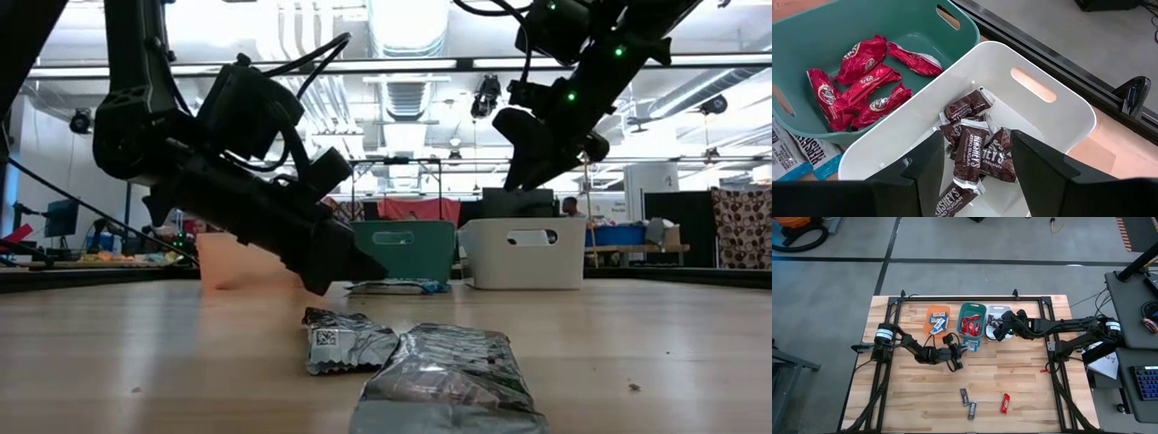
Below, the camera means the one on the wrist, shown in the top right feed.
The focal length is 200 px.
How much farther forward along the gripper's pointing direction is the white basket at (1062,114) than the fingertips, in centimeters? 9.4
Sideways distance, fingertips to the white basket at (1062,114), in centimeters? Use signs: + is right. +9.2
